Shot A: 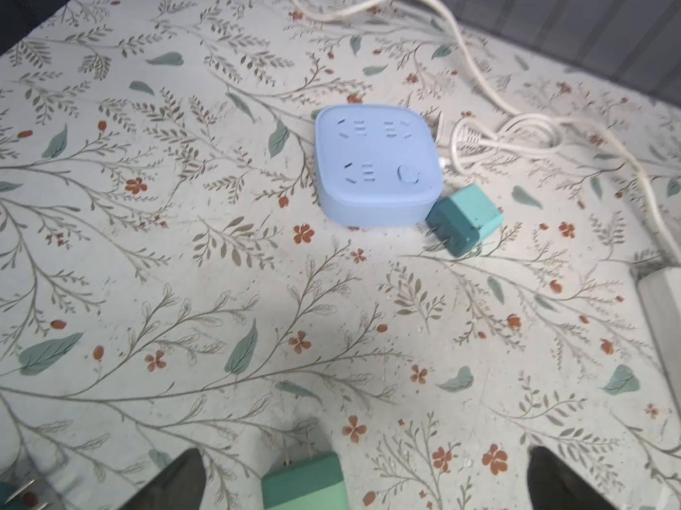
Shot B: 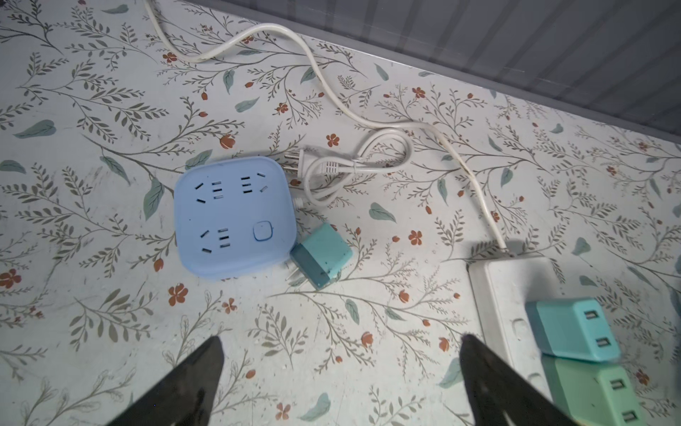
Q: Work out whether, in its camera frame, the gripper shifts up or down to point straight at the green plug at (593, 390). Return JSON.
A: {"result": "down"}
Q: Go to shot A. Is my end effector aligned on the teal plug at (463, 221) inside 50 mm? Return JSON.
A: {"result": false}
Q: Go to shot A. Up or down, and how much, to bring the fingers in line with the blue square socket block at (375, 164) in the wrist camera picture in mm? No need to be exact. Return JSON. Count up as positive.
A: {"up_mm": 49}
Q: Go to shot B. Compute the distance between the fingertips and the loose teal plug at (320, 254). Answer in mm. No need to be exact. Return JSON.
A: {"result_mm": 122}
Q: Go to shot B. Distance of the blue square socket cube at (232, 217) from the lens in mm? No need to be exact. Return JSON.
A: {"result_mm": 208}
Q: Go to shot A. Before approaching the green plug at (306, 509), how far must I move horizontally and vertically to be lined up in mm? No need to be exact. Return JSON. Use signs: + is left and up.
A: {"left_mm": 28, "up_mm": -81}
